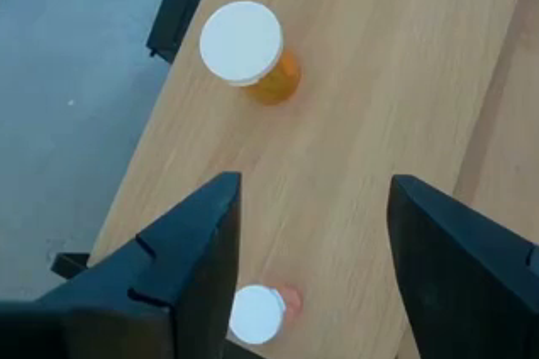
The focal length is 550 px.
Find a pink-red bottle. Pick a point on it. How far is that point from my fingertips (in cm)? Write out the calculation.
Where the fingertips would meet: at (317, 201), depth ≈ 11.0 cm
Pink-red bottle: at (261, 314), depth ≈ 26.1 cm
Ahead = object depth - fingertip depth = 26.1 - 11.0 = 15.1 cm
Right of the fingertips ≈ -1.2 cm
Down from the fingertips ≈ 8.1 cm
Distance = √(ahead² + right² + down²) = √(15.1² + (-1.2)² + 8.1²) = 17.2 cm
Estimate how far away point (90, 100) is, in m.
1.418
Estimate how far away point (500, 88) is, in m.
0.456
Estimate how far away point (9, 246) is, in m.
1.361
